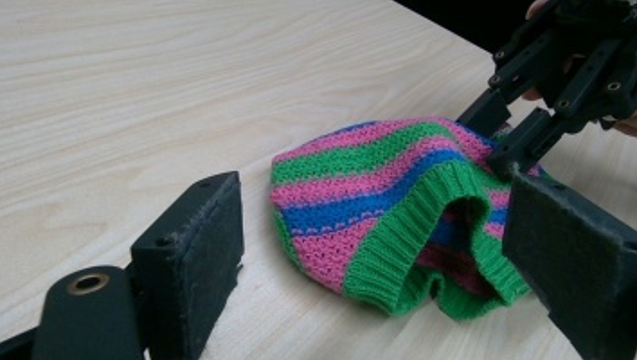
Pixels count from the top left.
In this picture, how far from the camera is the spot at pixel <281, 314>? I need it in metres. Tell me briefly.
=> From where the picture was taken, the spot at pixel <281, 314> is about 0.165 metres away.
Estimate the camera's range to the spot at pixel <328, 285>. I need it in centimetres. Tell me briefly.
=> The depth of the spot at pixel <328, 285> is 16.9 centimetres.
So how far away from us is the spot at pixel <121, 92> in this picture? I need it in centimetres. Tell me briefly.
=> The depth of the spot at pixel <121, 92> is 24.2 centimetres.
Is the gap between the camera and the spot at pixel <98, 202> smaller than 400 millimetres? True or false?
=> True
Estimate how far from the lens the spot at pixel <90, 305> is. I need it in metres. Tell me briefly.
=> In this image, the depth of the spot at pixel <90, 305> is roughly 0.064 metres.
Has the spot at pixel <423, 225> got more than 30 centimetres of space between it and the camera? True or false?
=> False
